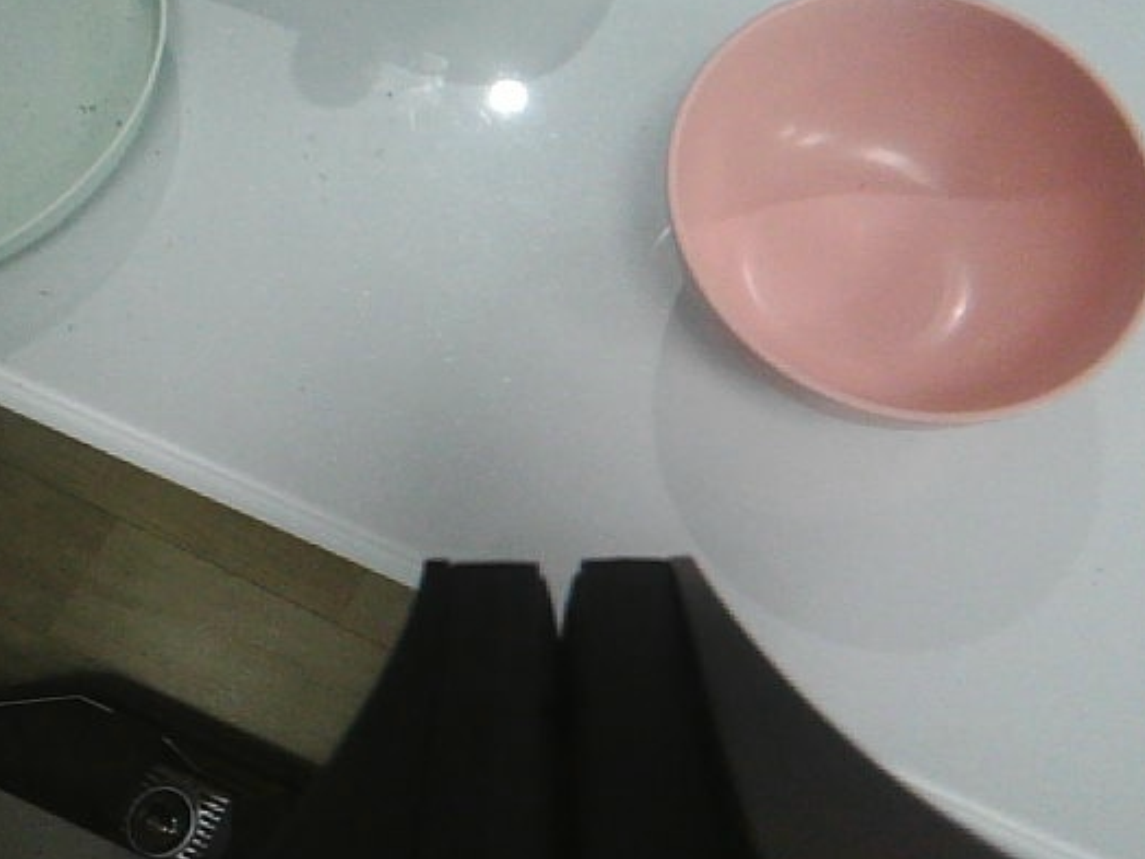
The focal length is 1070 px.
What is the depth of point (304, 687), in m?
1.049
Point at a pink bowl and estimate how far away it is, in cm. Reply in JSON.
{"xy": [912, 195], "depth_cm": 34.0}
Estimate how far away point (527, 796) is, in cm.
7.6
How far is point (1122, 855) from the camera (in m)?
0.291
